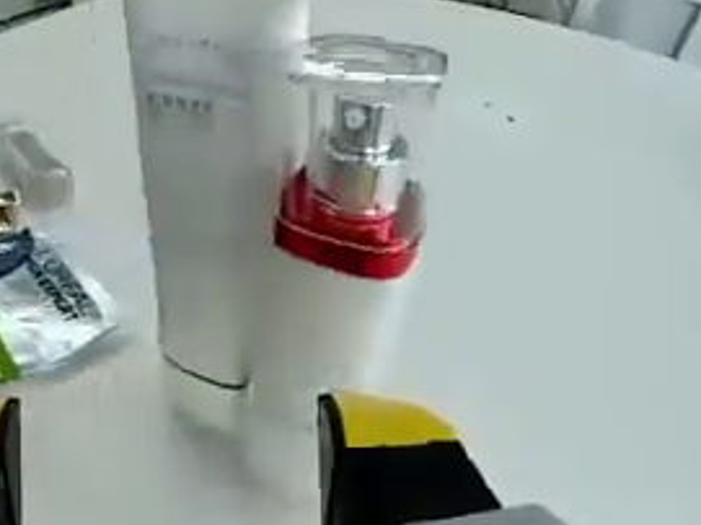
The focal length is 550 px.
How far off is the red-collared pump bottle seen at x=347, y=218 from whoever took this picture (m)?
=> approximately 0.133 metres
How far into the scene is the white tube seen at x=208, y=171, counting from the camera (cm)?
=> approximately 15.2 centimetres
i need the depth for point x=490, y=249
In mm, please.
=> approximately 356 millimetres
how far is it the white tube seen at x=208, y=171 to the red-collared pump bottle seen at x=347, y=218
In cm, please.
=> approximately 4.7 centimetres
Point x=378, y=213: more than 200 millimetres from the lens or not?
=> no
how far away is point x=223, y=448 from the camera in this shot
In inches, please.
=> approximately 8.6 inches
